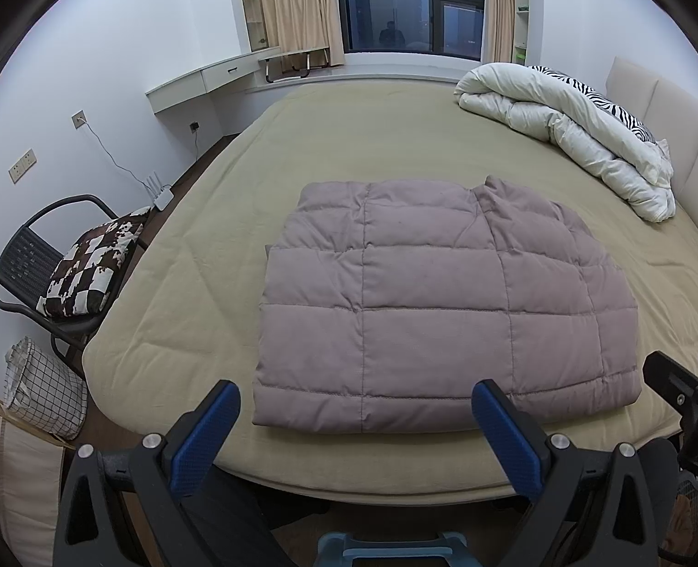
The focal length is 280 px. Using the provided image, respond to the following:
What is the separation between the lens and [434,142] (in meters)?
0.70

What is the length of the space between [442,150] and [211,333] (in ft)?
2.25

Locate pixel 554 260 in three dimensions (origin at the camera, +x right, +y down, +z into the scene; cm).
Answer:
(24.1, -3.1, 26.6)

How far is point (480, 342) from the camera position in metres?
0.23

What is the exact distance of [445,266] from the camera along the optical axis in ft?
0.89

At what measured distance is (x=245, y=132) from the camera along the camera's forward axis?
89.5cm

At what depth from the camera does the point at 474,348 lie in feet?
0.74

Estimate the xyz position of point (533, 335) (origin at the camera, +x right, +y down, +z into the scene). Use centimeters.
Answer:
(17.5, 4.7, 22.4)

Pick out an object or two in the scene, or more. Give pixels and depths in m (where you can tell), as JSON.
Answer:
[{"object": "olive-green bed", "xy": [391, 133], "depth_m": 0.758}, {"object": "checked cushion", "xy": [79, 266]}, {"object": "grid-pattern basket", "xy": [42, 389]}, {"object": "zebra-print pillow", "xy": [599, 100]}]

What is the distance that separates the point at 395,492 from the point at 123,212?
6.720 ft

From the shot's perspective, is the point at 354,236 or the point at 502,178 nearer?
the point at 354,236

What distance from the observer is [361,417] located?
23.1cm

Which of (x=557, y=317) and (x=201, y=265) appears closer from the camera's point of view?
(x=557, y=317)

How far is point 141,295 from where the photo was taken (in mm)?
400

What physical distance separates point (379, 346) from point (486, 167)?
0.58 m

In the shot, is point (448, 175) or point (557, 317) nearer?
point (557, 317)

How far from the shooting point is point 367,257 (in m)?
0.30

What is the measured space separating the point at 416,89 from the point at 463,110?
42.5 cm
